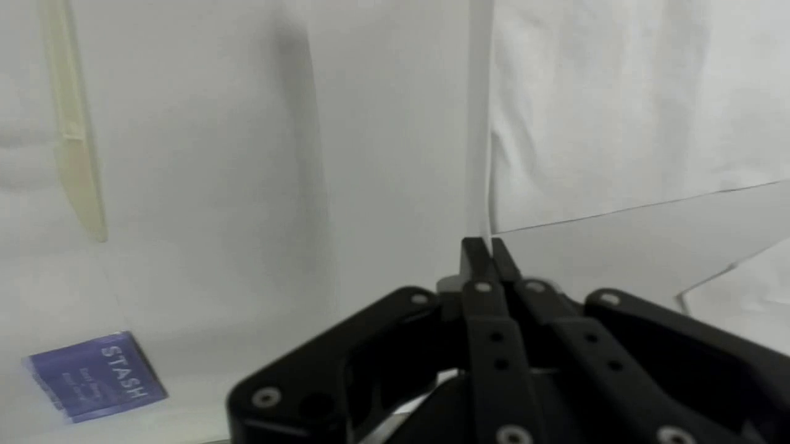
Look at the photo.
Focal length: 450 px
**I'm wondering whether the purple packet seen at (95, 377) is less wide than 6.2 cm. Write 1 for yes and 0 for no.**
0

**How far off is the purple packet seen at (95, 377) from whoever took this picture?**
33.6 cm

